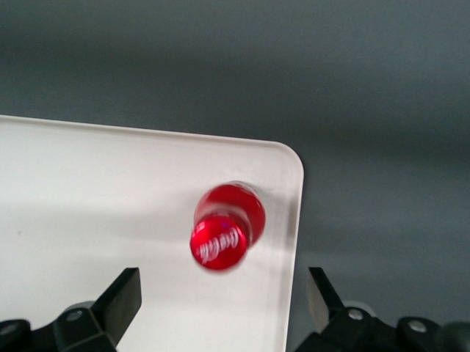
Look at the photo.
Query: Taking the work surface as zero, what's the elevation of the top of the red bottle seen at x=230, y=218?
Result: It reaches 17.7 cm.
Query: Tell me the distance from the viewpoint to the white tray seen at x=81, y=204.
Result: I'd estimate 31.1 cm.
